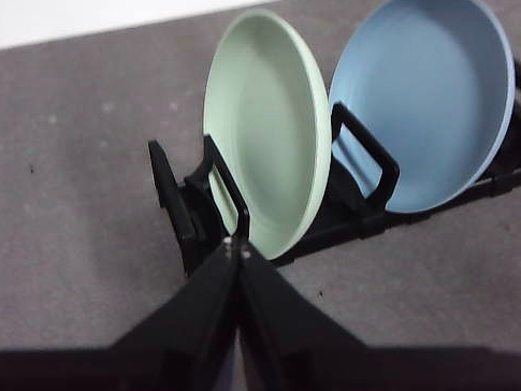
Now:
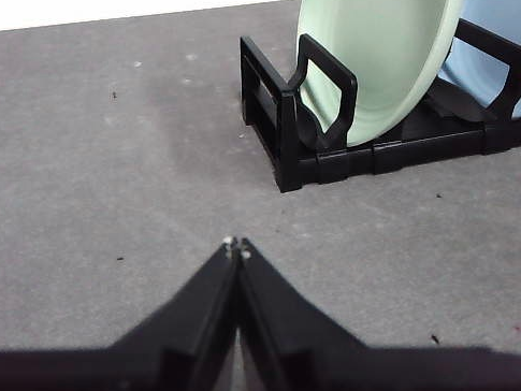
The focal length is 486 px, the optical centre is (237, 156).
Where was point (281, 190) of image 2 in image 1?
hidden
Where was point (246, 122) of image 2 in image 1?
[161, 205]
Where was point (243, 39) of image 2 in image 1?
[152, 141]
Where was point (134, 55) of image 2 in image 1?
[49, 105]
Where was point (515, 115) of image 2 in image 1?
[387, 208]
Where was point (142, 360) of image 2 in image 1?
on the gripper
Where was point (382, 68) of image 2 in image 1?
[273, 185]
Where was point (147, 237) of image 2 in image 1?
hidden
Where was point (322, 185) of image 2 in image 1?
hidden
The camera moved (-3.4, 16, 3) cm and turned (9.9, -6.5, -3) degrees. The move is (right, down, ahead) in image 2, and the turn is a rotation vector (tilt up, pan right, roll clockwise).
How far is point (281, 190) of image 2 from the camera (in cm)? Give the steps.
Match in image 1: hidden, so can't triangulate
Depth ≈ 35.3 cm
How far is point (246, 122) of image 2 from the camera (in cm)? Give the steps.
Match in image 1: (161, 205)
Lens distortion: small
Corrected for the turn = (161, 205) rotated by (-9.9, 6.5, 3) degrees = (211, 288)
Shift in y = 288 − 122 = 166 px
Pixels from centre = 288 − 156 = 132 px
Depth = (focal length × move down − pixels from centre × move ahead) ÷ shift = (486 × 16 − 132 × 3) ÷ 166 = (7776 − 396) ÷ 166 = 7380 ÷ 166 = 44.5 cm
